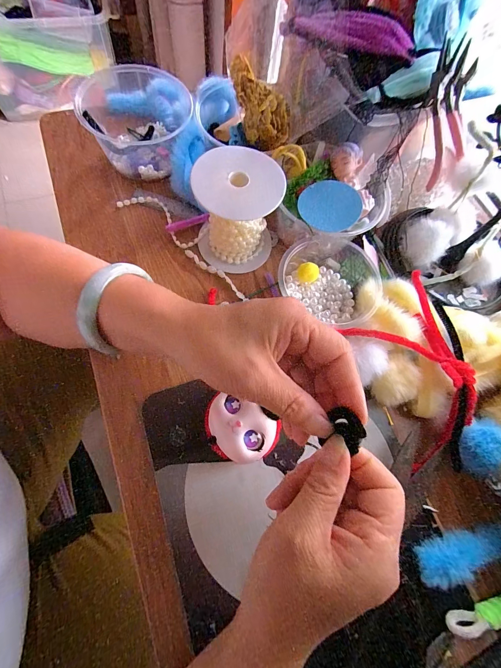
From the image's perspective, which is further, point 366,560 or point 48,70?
point 48,70

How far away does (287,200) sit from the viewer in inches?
12.17

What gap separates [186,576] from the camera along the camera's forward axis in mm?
225

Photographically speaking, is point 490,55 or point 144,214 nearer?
point 144,214

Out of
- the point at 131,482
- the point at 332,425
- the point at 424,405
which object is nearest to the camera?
the point at 332,425

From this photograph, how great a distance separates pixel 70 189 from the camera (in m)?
0.340

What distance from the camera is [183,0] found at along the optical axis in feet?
3.283

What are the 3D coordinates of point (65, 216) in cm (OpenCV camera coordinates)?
(-20.1, -12.8, 32.7)

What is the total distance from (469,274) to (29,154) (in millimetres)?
1731

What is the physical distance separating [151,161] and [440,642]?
0.511 metres

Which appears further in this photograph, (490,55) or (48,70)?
(48,70)

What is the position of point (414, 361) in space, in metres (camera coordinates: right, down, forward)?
(0.150, 0.025, 0.276)

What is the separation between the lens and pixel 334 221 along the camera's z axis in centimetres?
27.5

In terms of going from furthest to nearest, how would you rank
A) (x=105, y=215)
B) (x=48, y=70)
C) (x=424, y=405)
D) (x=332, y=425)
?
(x=48, y=70) > (x=105, y=215) > (x=424, y=405) > (x=332, y=425)

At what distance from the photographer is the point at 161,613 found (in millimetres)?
215

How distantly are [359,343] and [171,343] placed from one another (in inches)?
6.58

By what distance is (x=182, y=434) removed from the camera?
0.259 m

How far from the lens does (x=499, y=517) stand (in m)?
0.253

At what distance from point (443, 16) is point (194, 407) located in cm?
44.3

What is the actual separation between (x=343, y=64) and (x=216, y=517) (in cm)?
40.9

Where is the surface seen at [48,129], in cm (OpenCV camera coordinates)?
(-24.8, -25.2, 37.0)

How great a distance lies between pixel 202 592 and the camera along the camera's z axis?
0.721 ft

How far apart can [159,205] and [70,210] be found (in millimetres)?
95
